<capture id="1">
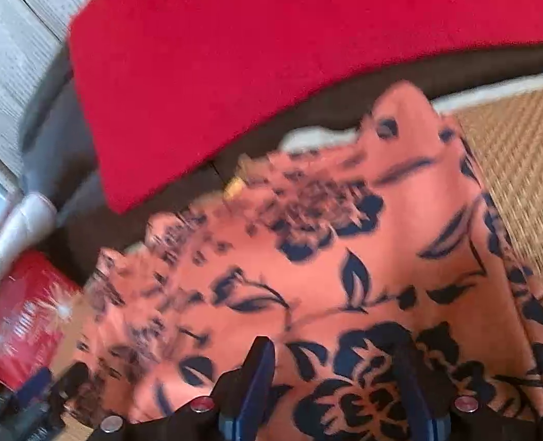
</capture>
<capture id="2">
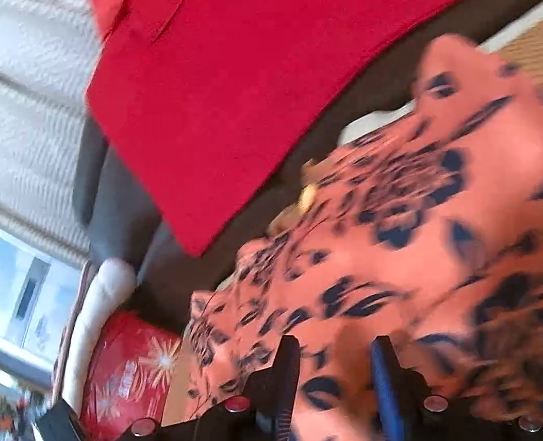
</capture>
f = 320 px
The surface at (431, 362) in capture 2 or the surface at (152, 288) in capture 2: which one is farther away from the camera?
The surface at (152, 288) in capture 2 is the farther one.
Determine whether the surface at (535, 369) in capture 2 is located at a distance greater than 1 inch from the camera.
Yes.
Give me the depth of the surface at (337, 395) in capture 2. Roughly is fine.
Its depth is about 5 inches.
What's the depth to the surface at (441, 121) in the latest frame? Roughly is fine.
I'd estimate 7 inches.
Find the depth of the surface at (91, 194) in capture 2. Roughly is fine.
About 33 inches.
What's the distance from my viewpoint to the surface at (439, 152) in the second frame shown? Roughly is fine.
Its depth is about 6 inches.
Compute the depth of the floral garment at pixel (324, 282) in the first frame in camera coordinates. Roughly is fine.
It's about 6 inches away.
